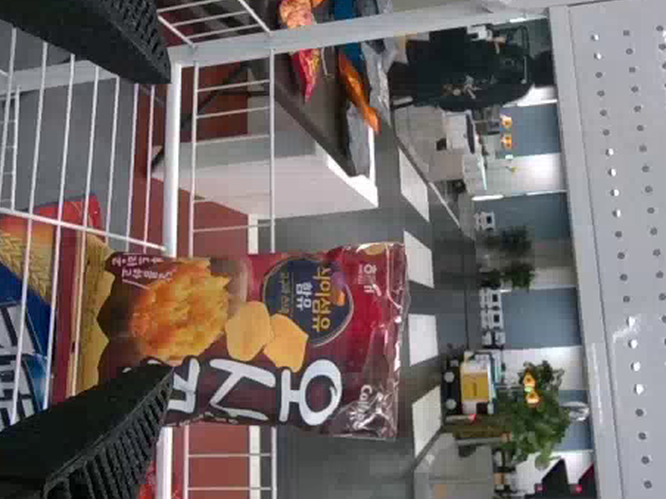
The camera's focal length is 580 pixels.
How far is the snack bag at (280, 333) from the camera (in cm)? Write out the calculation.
Physical size: about 21.9 cm
Edges: (95, 321), (399, 341)
Size in the image = sqrt((399 - 95)^2 + (341 - 321)^2) = 305 px
Depth = focal length * physical size / size in the image = 580 * 21.9 / 305 = 41.6 cm
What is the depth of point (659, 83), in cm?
43.5
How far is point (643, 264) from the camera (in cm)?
41.8
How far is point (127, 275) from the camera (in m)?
0.395
